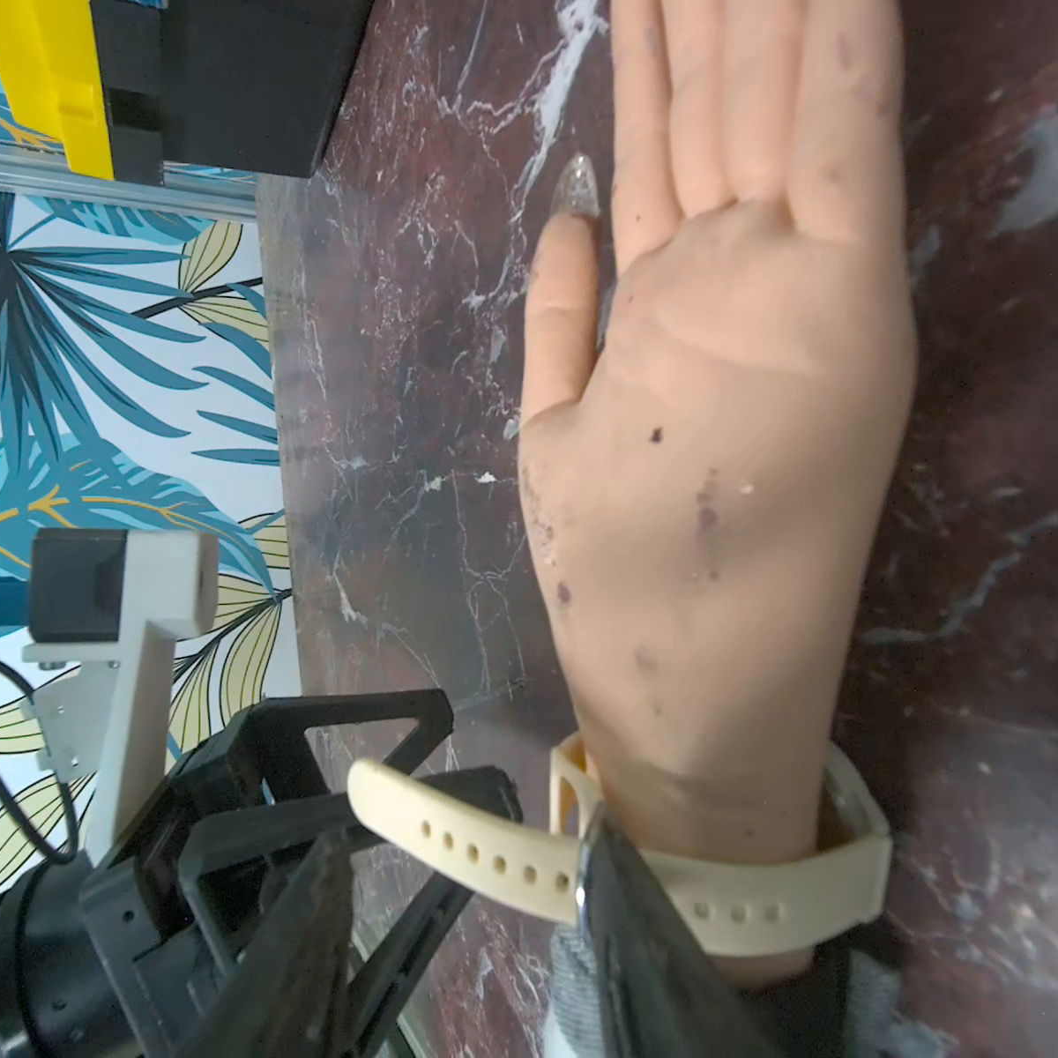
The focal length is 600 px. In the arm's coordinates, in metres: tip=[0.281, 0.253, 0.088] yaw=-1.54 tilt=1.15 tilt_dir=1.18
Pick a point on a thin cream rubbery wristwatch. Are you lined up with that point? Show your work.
Thin cream rubbery wristwatch: pixel (771, 909)
Where the gripper would land, going straight down: (632, 809)
Offset right in the picture ~ 0.021 m
Offset up in the picture ~ -0.009 m
Picture right, in the arm's axes = (cos(yaw), sin(yaw)) = (cos(-1.54), sin(-1.54)) = (0.031, -1.000)
Picture up, in the arm's axes = (-sin(yaw), cos(yaw)) = (1.000, 0.031)
Move = offset right * picture right + offset up * picture up = 0.021 * (0.031, -1.000) + (-0.009) * (1.000, 0.031) = (-0.008, -0.021) m
Goal = tip + move = (0.281, 0.253) + (-0.008, -0.021) = (0.273, 0.232) m
Distance to move = sqrt((-0.008)**2 + (-0.021)**2) = 0.022 m
Lined up (within 0.02 m)? 0.022 >= 0.02, so no
